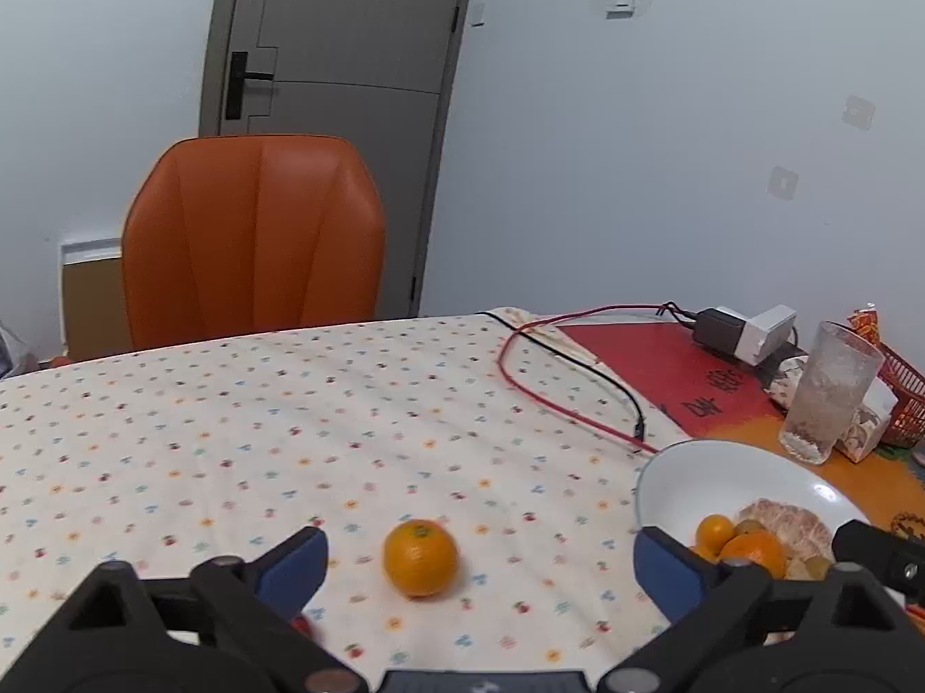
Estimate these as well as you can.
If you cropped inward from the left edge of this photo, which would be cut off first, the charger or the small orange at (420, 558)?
the small orange
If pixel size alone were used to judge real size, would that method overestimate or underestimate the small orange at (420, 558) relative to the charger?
overestimate
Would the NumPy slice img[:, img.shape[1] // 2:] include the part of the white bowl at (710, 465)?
yes
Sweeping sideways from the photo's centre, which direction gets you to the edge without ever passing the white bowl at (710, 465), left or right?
left
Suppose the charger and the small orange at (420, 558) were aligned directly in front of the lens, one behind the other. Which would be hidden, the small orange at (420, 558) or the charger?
the charger
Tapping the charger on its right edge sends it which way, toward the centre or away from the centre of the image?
toward the centre
